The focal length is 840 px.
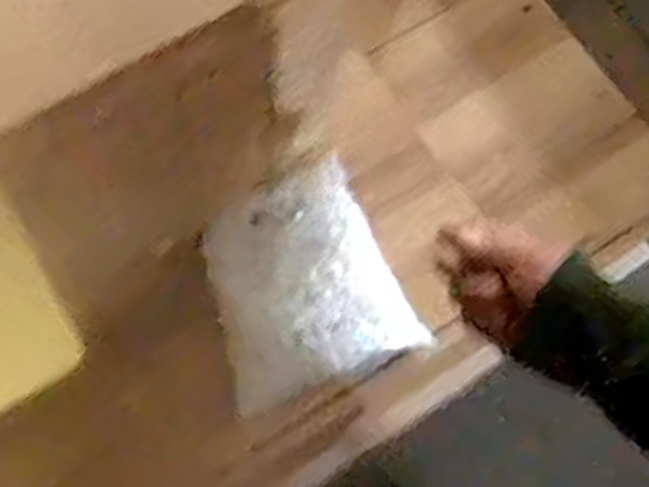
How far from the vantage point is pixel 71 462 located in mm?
667

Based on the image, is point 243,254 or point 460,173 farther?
point 460,173

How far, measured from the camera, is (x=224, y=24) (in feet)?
1.549

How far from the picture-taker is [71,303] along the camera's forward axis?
2.211 feet

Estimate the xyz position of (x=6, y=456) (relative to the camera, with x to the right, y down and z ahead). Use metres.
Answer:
(-0.248, 0.166, 0.653)

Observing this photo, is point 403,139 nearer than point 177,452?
No

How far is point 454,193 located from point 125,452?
1.182ft

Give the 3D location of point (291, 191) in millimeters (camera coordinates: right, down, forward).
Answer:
(-27, -42, 685)

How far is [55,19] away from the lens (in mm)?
488

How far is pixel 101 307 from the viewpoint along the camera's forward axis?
0.678m

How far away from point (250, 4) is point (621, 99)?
2.488ft

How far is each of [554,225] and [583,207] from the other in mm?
42

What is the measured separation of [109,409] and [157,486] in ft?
0.237

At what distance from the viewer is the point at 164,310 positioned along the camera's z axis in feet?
2.239

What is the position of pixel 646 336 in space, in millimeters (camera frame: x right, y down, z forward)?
(184, 53, 484)

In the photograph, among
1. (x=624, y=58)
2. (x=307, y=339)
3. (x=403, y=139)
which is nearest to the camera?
(x=307, y=339)

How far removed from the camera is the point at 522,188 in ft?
3.228

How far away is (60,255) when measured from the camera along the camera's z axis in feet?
2.174

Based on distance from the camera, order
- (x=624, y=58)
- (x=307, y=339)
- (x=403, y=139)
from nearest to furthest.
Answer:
(x=307, y=339)
(x=403, y=139)
(x=624, y=58)

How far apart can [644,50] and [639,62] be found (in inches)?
0.96

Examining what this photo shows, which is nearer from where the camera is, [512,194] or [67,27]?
[67,27]

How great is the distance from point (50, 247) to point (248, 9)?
0.289 metres

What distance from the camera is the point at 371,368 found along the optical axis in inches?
26.80
